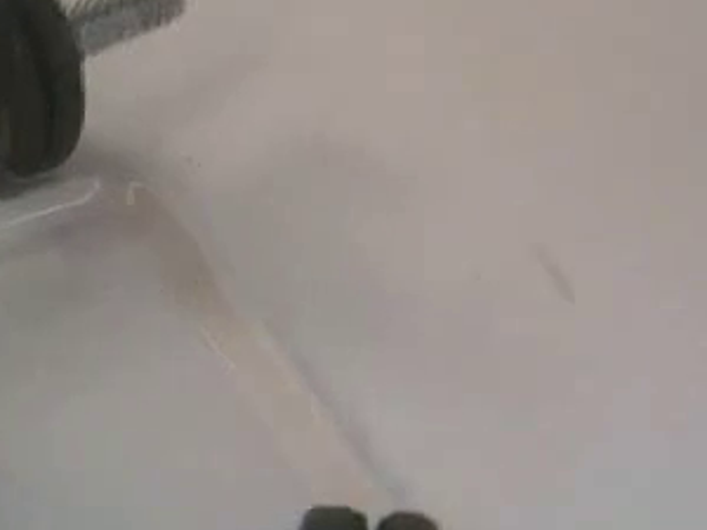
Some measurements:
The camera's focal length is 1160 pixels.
Guess how far pixel 434,154 is from the lens. (Unit: mm)
562 mm.

From this vantage point, how far off is the black plate at 29,55 (mm)?
455 mm.

Could you estimate how far pixel 255,250 is from the camera (mm)?
510 mm.

what is distance of pixel 45,286 to the camera
(Unit: mm)
486 mm.

What distance is pixel 406,420 from the camera at (mm)?
461 mm.

What's the depth to pixel 463,319 (mm)?
497 mm.

